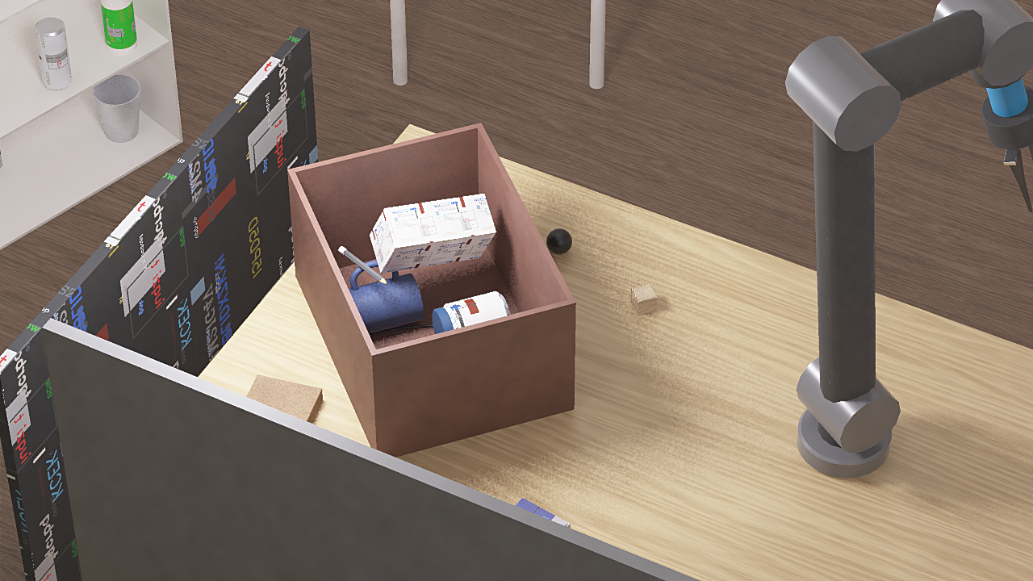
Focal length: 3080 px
1. What's the distance from my viewpoint to the ball located at 558,241? (in feet) Roughly is fine.
15 ft
2. Of the point at 473,33 and the block located at 643,299, which is a longer way from the camera?
The point at 473,33
3. In terms of distance from the camera, by what margin does the point at 81,231 exceed the mug located at 386,300? (in feet) Roughly is fine.
4 ft
4. the depth at the pencil located at 362,265? (in feet) Roughly is fine.
15 ft
5. nearer the camera? the point at 1029,108 or the point at 899,296
The point at 1029,108
6. Quick one: depth of the point at 863,470? (in feet) Roughly is fine.
14 ft
7. Please tell me the depth of the point at 529,322 as seen from the camera. (in feet) Roughly is fine.
14 ft
